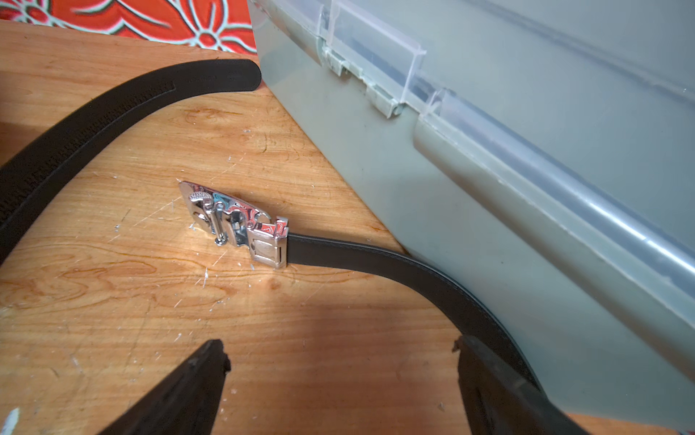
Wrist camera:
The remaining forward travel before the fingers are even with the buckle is 8 cm.
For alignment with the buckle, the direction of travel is left.
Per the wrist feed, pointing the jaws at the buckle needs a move up.
